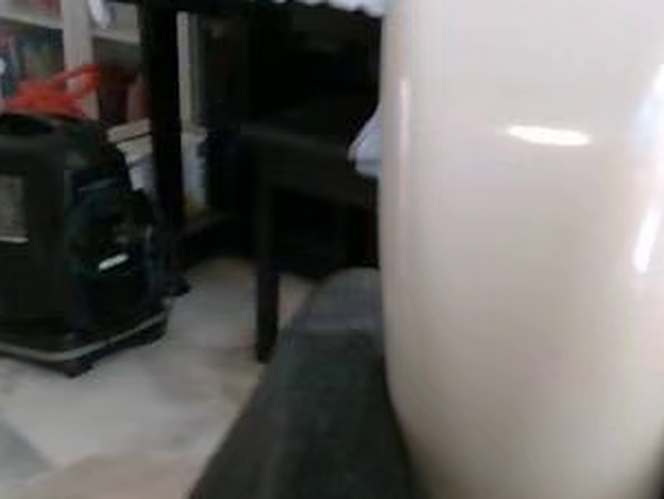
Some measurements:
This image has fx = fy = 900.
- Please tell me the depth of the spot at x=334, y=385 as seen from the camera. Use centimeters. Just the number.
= 6.3
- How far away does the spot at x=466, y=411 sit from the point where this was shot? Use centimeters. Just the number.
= 5.9
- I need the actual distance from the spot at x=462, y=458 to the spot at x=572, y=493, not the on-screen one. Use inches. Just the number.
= 0.3
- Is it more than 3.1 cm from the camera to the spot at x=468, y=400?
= Yes.
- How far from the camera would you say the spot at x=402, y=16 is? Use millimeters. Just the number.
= 61
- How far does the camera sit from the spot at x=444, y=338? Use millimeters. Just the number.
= 59
